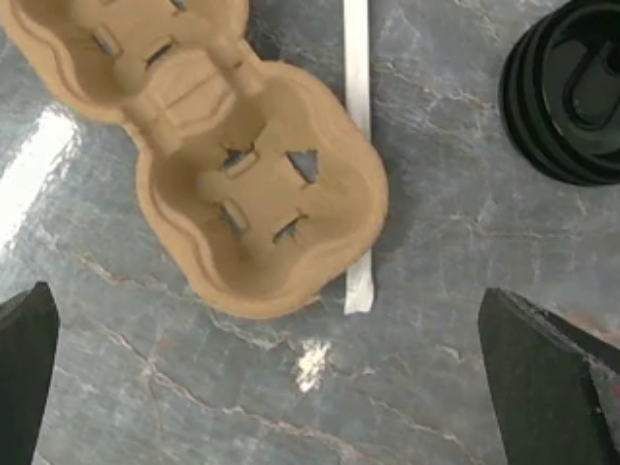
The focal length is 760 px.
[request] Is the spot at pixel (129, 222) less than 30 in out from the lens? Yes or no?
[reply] Yes
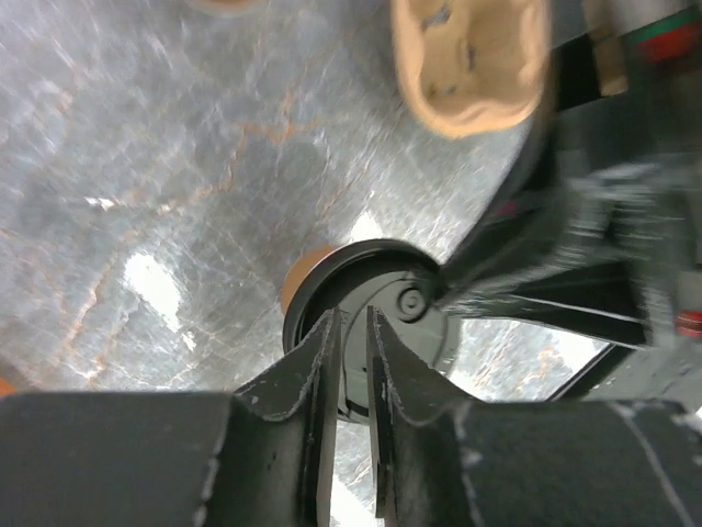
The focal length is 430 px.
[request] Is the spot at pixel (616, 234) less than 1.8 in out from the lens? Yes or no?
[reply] No
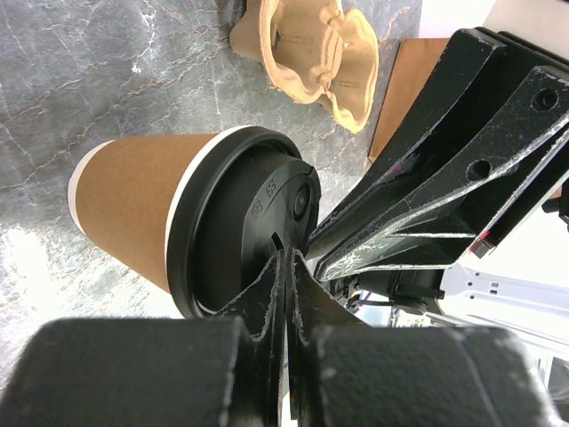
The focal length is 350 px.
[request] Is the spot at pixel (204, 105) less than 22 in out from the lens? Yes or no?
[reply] Yes
